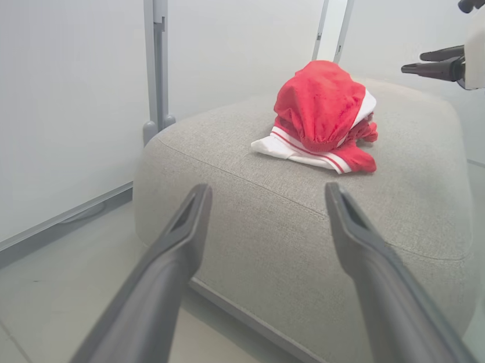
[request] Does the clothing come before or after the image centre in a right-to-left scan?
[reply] Before.
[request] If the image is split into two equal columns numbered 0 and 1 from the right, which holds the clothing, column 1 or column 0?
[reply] Column 0.
